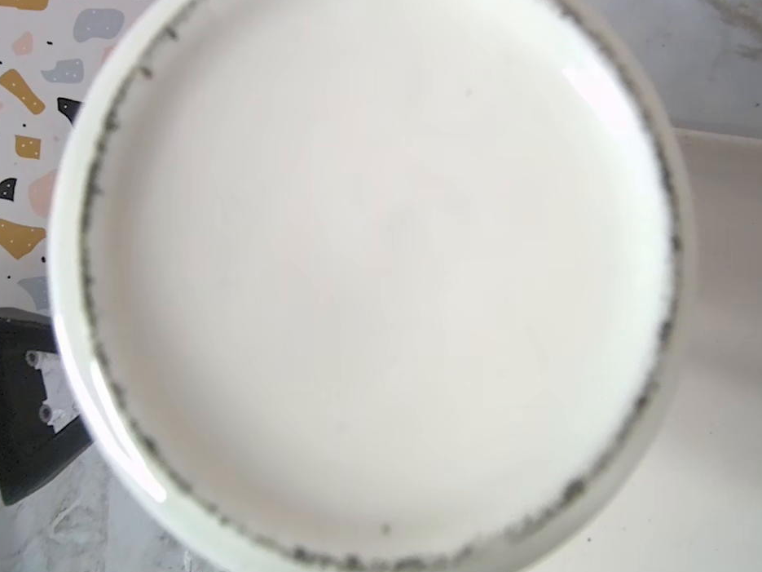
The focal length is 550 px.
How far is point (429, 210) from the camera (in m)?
0.064
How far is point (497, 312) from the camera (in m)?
0.063
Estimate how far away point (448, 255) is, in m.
0.063
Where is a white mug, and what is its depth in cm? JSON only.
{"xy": [372, 219], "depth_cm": 6.4}
